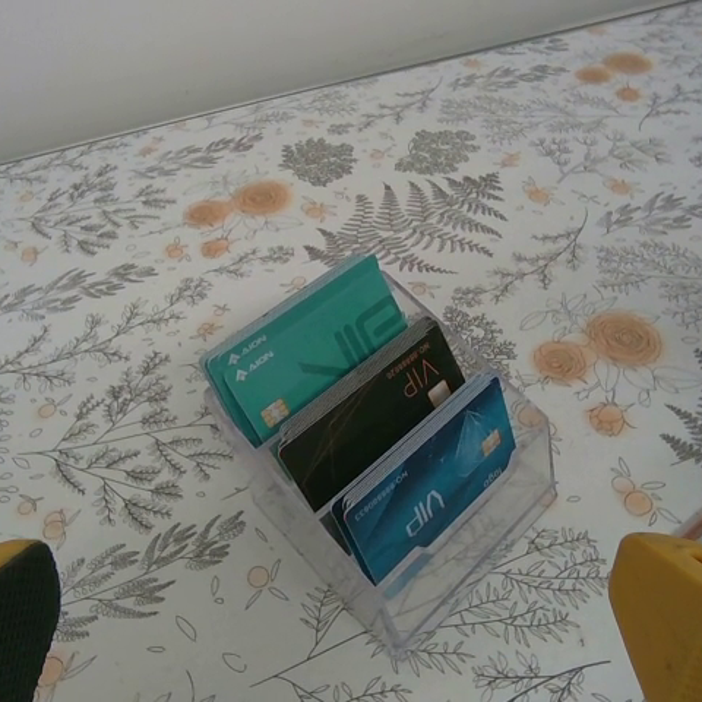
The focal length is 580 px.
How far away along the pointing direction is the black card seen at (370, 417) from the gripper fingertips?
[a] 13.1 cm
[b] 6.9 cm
[a] 13.1 cm
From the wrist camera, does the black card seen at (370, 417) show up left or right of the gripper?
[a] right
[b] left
[a] right
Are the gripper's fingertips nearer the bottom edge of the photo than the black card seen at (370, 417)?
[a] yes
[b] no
[a] yes
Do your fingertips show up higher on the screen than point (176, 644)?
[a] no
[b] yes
[b] yes
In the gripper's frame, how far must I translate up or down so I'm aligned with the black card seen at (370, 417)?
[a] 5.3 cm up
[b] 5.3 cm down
[b] 5.3 cm down
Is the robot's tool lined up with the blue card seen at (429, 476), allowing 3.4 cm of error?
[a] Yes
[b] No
[b] No
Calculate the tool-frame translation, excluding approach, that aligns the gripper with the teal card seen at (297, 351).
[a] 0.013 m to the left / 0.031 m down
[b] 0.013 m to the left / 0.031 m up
[a] 0.013 m to the left / 0.031 m down
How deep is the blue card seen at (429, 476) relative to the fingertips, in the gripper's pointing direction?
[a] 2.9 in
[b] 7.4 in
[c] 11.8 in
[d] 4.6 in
[d] 4.6 in
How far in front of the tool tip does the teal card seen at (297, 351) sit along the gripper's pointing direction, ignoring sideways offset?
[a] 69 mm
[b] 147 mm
[b] 147 mm
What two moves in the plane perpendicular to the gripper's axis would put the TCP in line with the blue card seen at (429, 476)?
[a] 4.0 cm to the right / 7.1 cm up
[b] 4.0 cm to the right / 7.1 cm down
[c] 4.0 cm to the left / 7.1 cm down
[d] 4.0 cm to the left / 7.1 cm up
[b] 4.0 cm to the right / 7.1 cm down
